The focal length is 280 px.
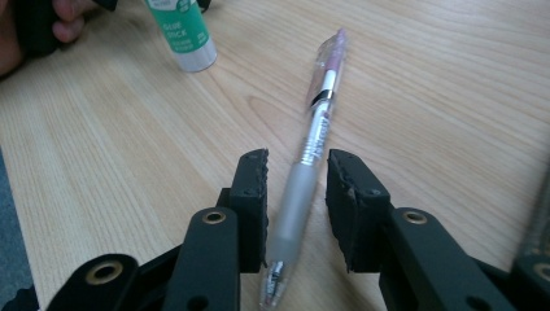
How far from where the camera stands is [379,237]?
0.239 ft

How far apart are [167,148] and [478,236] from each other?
0.454 ft

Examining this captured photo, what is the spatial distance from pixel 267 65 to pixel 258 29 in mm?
40

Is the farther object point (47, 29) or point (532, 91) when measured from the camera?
point (47, 29)

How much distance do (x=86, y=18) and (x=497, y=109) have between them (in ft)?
1.009

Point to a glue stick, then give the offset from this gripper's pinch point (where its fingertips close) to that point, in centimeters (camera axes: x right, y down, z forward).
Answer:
(183, 35), offset (-5.9, -7.3, 4.4)

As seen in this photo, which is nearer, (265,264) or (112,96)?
(265,264)

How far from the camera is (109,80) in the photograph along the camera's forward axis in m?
0.187

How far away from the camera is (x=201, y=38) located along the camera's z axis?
0.163 m

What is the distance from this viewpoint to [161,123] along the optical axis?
156 millimetres

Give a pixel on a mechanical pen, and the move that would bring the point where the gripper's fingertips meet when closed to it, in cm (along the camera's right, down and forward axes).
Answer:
(311, 152), offset (0.6, -0.8, -0.4)

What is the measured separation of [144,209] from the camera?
12.7 centimetres

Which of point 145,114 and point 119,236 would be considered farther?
point 145,114

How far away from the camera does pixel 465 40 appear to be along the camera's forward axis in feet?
0.500

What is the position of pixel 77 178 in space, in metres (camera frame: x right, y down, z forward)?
(-0.102, 0.012, 0.145)

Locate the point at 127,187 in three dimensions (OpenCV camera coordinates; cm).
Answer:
(-7.1, 1.6, 13.6)

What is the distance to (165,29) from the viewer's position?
154 mm

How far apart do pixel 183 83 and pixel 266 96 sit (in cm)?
5.6

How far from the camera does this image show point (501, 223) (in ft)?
0.326
